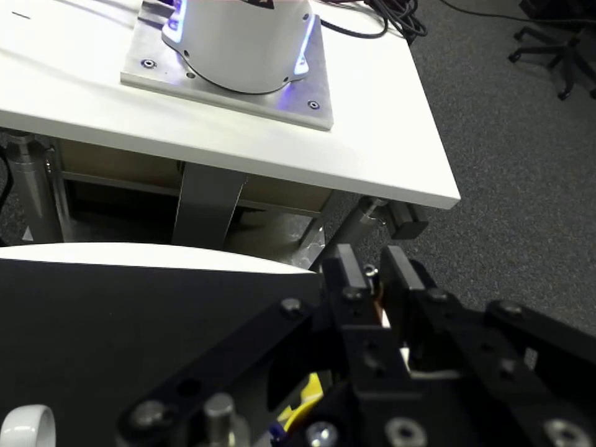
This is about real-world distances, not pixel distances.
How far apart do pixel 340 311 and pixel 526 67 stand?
3122 mm

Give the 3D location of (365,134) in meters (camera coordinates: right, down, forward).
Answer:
(0.089, -0.117, 0.559)

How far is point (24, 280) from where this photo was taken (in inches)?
13.35

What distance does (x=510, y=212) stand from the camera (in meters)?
1.827

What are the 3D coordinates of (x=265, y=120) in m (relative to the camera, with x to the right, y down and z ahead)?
(-0.039, -0.124, 0.509)

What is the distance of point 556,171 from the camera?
7.009 feet

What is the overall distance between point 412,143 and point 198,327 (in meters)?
0.379

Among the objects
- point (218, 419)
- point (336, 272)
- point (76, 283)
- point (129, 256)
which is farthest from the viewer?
point (129, 256)

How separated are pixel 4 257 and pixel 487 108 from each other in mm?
2370

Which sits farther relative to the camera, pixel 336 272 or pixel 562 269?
pixel 562 269

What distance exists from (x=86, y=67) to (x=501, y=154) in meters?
2.008

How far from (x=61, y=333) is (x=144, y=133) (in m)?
0.212

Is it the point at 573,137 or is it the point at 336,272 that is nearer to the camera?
the point at 336,272

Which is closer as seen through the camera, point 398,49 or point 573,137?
point 398,49

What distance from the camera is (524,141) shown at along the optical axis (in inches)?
86.41

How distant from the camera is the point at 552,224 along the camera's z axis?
6.138 feet

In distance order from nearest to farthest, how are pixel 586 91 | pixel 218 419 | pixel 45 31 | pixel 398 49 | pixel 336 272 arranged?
1. pixel 218 419
2. pixel 336 272
3. pixel 45 31
4. pixel 398 49
5. pixel 586 91

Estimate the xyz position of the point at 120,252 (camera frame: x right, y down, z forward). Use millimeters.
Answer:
(-161, 27, 381)

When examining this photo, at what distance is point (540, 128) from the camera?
2.325m

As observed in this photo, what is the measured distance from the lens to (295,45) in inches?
19.41

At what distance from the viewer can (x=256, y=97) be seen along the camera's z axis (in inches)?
19.99

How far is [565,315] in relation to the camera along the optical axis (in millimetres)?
1585

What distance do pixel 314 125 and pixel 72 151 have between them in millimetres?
419
